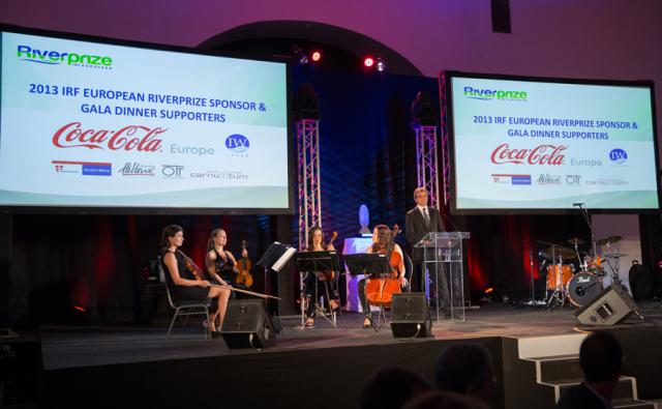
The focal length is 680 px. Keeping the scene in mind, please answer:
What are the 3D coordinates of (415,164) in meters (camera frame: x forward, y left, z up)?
(10.19, -1.27, 0.61)

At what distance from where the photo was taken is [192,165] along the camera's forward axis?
7.93 metres

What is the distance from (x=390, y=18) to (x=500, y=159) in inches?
122

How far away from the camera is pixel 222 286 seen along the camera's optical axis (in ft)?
20.0

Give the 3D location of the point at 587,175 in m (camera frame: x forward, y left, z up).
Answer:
(9.50, -3.60, 0.41)

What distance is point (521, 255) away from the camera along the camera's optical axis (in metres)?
10.9

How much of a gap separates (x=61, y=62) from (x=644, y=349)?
252 inches

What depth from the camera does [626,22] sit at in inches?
472

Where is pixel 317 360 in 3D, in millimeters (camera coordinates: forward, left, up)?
(4871, 101, -1126)

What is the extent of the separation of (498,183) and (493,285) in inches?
88.0

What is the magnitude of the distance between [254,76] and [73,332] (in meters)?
3.64

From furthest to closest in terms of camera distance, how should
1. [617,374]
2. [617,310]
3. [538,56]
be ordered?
[538,56], [617,310], [617,374]

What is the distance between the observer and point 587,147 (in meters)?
9.54

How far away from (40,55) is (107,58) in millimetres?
689

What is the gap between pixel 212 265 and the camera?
22.0 ft

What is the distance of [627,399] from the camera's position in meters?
5.06

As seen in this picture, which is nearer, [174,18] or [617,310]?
[617,310]

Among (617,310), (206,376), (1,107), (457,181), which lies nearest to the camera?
(206,376)

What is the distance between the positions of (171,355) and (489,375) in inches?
121

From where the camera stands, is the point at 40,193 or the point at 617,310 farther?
the point at 40,193

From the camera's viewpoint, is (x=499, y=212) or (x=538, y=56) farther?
(x=538, y=56)

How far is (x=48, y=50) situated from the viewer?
725 centimetres

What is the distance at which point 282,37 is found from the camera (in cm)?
1059
